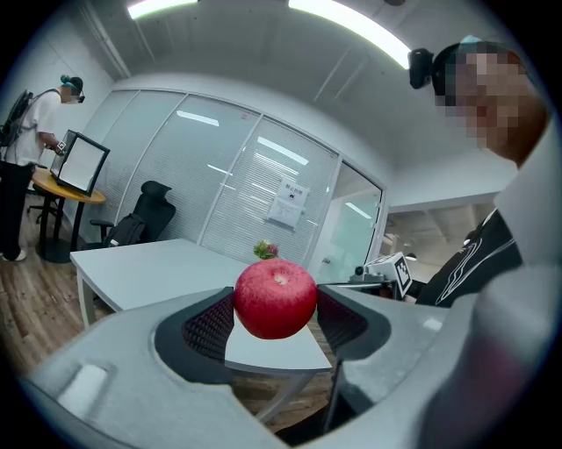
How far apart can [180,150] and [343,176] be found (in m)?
2.067

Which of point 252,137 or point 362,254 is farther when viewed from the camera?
point 362,254

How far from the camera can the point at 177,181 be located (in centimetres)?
114.9

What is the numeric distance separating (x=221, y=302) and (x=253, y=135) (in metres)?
1.667

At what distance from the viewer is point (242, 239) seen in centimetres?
128.0

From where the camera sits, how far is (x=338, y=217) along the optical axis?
1.694 meters

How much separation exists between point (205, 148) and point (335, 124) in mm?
1812

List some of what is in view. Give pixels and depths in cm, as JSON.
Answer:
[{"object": "apple", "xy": [274, 300], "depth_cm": 7.5}]

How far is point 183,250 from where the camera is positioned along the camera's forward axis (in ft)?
2.856

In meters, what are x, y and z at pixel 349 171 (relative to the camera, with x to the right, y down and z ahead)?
(1.015, -0.743, 1.718)

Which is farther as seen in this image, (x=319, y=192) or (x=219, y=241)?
(x=319, y=192)

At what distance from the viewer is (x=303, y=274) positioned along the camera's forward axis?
0.313 feet

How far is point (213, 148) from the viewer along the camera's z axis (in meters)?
1.239

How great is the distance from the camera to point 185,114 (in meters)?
1.158

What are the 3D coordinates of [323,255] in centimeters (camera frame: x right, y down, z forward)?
(57.6, 43.5, 166.6)

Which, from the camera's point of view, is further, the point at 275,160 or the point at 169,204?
the point at 275,160

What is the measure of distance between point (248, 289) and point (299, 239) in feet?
4.460

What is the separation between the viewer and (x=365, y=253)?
175.9 centimetres
